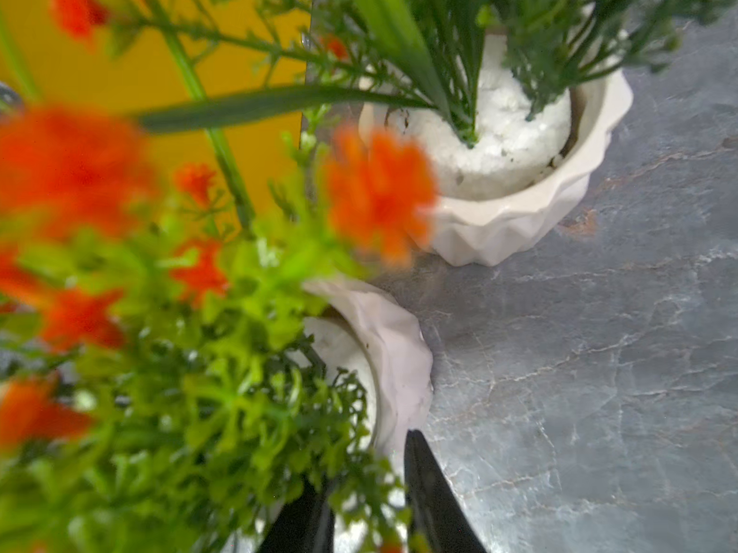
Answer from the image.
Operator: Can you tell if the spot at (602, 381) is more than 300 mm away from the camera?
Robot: No
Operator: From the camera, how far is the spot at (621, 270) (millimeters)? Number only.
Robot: 151
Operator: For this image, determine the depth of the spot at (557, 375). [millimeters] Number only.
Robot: 155
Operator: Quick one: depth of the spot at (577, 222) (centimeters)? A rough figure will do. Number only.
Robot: 16
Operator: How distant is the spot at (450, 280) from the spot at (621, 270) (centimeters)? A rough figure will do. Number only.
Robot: 8
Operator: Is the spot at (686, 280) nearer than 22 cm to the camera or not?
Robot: Yes
